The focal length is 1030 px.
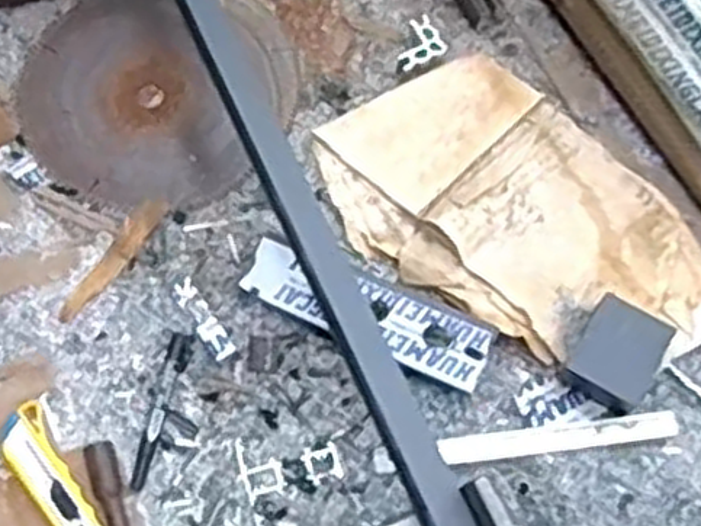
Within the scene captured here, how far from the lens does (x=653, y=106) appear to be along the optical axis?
3.119 feet

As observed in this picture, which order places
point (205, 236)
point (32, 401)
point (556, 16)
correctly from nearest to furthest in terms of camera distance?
point (32, 401), point (205, 236), point (556, 16)

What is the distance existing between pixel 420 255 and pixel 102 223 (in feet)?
0.914

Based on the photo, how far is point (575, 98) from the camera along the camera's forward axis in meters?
0.990

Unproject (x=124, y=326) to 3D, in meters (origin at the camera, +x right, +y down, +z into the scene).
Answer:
(-0.189, 0.053, 0.847)

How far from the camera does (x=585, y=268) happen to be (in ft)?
2.956

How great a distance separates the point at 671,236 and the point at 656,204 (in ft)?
0.112

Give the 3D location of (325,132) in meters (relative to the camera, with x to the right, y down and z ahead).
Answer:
(-0.024, -0.120, 0.960)

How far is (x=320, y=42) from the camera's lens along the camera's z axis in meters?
1.004

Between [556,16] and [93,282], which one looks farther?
[556,16]

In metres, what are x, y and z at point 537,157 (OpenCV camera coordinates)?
(0.164, -0.094, 0.949)

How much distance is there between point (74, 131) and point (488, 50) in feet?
1.312

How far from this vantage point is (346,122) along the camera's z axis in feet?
3.165

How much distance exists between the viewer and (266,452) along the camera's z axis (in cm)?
81.7

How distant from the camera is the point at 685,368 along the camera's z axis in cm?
88.1

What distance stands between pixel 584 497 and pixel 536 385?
96 mm

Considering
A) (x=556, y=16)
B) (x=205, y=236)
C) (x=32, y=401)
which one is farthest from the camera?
(x=556, y=16)

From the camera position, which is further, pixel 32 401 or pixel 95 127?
pixel 95 127

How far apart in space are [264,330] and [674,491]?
34.2 centimetres

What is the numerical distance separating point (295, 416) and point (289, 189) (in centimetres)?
18.2

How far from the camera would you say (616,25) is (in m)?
0.952

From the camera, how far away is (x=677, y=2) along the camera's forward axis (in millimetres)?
925

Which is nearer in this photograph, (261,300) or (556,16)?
(261,300)
